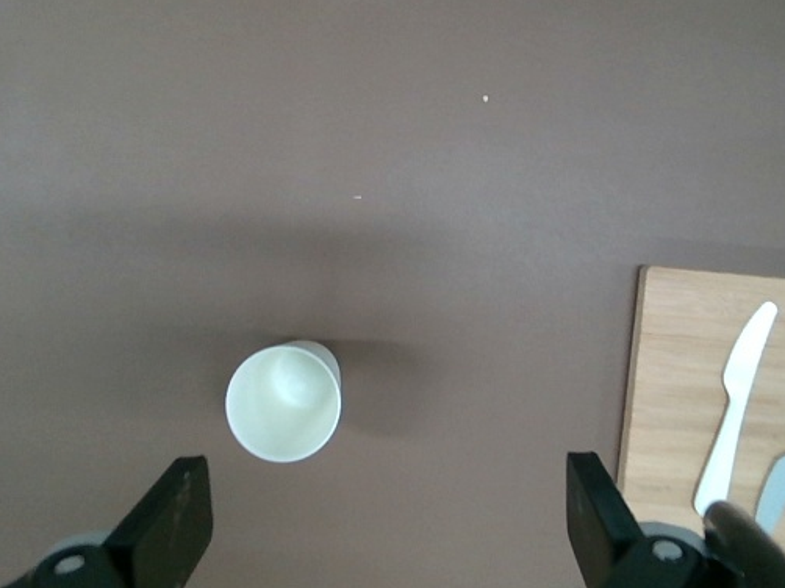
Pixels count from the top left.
[request] How distant is the cup seen at (x=283, y=396) from the gripper fingertips?
[reply] It measures 33.5 centimeters.
